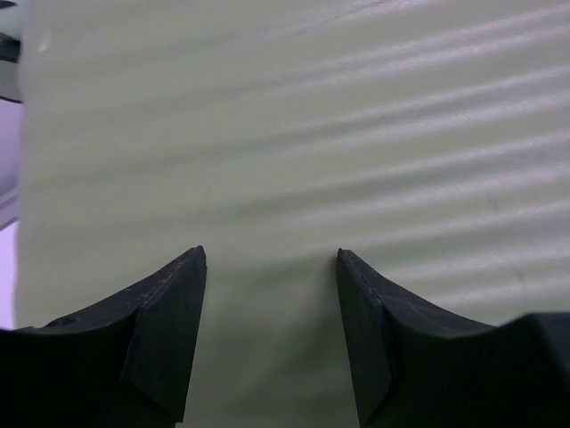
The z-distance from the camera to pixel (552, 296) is 13.5 centimetres.
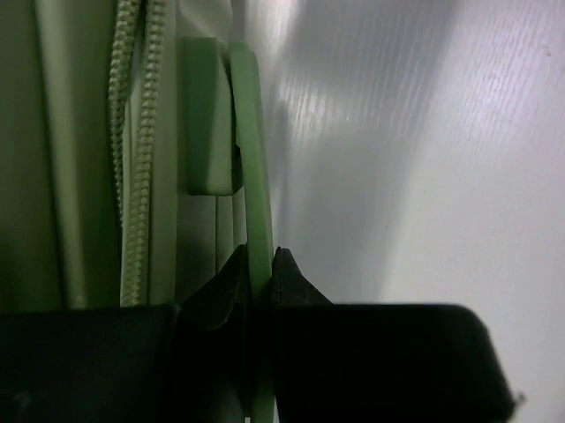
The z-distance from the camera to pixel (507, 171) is 17.9 centimetres.
